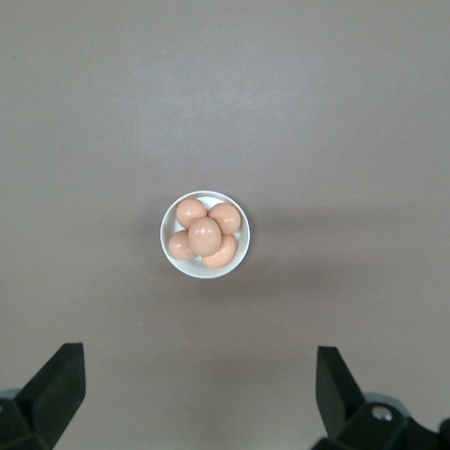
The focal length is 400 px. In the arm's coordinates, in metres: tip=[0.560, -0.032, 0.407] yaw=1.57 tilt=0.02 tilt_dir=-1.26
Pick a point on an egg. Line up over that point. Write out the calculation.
Egg: at (203, 229)
Where the gripper would land: (224, 223)
Offset right in the picture: about -0.027 m
Offset up in the picture: about -0.007 m
Picture right, in the arm's axes = (cos(yaw), sin(yaw)) = (cos(1.57), sin(1.57)) = (0.001, 1.000)
Picture up, in the arm's axes = (-sin(yaw), cos(yaw)) = (-1.000, 0.001)
Move = offset right * picture right + offset up * picture up = -0.027 * (0.001, 1.000) + (-0.007) * (-1.000, 0.001) = (0.007, -0.027) m
Target = tip + move = (0.560, -0.032) + (0.007, -0.027) = (0.567, -0.059) m
Distance to move = sqrt(0.007^2 + (-0.027)^2) = 0.028 m
Lined up before moving (within 0.02 m)? 0.028 >= 0.02, so no
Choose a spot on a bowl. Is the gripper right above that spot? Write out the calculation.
Bowl: at (192, 267)
Where the gripper would land: (224, 223)
Offset right in the picture: about -0.045 m
Offset up in the picture: about -0.063 m
Picture right, in the arm's axes = (cos(yaw), sin(yaw)) = (cos(1.57), sin(1.57)) = (0.001, 1.000)
Picture up, in the arm's axes = (-sin(yaw), cos(yaw)) = (-1.000, 0.001)
Move = offset right * picture right + offset up * picture up = -0.045 * (0.001, 1.000) + (-0.063) * (-1.000, 0.001) = (0.063, -0.045) m
Target = tip + move = (0.560, -0.032) + (0.063, -0.045) = (0.623, -0.077) m
Distance to move = sqrt(0.063^2 + (-0.045)^2) = 0.077 m
Lined up (within 0.02 m)? 0.077 >= 0.02, so no
